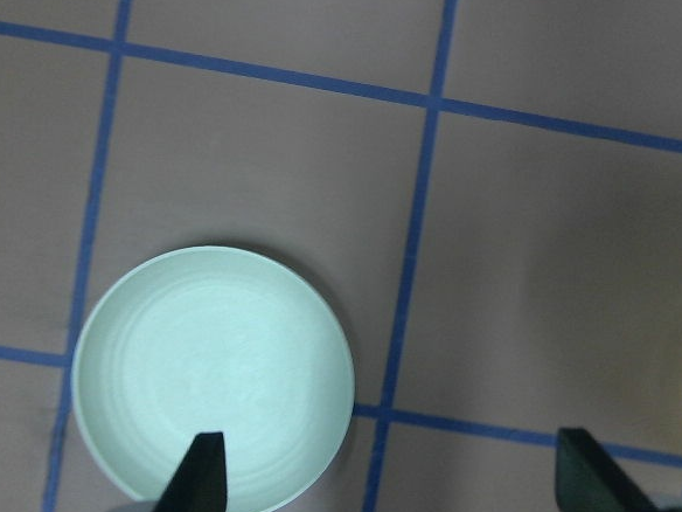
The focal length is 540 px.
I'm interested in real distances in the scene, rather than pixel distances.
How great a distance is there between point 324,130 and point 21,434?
32.9 cm

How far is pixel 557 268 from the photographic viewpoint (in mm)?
413

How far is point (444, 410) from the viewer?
0.417 meters

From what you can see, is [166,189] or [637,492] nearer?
[637,492]

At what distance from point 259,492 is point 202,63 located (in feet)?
1.065

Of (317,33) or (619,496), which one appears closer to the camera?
(619,496)

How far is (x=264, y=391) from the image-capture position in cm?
41.3

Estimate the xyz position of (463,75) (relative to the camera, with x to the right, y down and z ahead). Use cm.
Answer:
(9.3, -13.8, 40.8)

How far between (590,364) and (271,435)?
25.1 cm

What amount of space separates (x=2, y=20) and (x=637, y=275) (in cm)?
52.3

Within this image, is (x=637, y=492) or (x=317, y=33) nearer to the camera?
(x=637, y=492)

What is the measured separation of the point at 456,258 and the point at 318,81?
17.1 centimetres

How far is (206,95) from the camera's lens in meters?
0.409

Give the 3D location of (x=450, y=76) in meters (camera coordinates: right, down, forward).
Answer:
(0.083, -0.137, 0.408)

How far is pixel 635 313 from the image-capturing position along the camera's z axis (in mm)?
414

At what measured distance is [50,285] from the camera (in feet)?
1.357

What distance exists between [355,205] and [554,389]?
209 mm

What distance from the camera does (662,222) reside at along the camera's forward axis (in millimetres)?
412

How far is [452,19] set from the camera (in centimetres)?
40.7

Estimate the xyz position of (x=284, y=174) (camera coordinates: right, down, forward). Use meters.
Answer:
(-0.043, -0.062, 0.411)

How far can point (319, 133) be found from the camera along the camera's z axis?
0.410 m
